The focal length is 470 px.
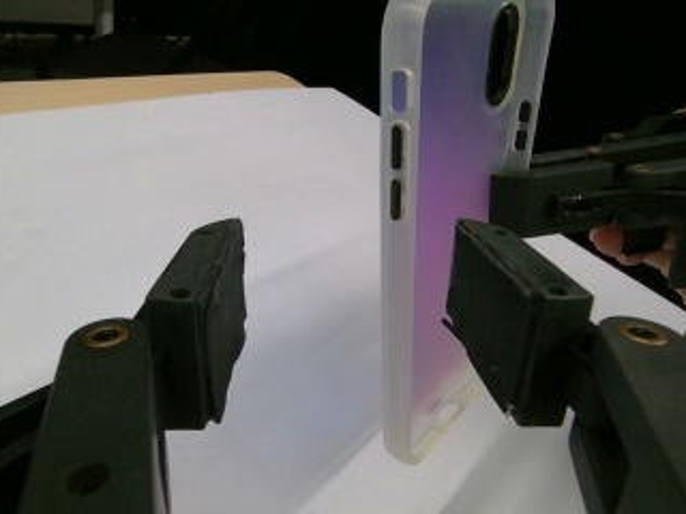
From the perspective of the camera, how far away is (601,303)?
16.06 inches

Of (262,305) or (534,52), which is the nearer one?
(534,52)

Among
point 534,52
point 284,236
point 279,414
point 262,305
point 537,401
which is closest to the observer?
point 537,401

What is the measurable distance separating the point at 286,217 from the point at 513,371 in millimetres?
296

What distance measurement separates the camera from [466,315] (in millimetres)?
97

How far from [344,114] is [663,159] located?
0.416 meters

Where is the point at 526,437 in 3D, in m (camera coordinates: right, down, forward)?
(0.106, 0.105, 0.273)

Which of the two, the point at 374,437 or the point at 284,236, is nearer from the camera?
the point at 374,437

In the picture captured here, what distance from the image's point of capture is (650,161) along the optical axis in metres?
0.181

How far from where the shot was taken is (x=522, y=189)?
6.34 inches

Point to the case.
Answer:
(449,215)

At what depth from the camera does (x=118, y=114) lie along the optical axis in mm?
397

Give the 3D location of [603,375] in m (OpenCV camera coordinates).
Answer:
(0.037, 0.017, 0.068)

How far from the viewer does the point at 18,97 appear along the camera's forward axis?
399 millimetres

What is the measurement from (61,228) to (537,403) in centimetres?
29.0

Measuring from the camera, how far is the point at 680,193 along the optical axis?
0.153 m

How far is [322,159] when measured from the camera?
453 millimetres

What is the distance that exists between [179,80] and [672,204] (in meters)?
0.518
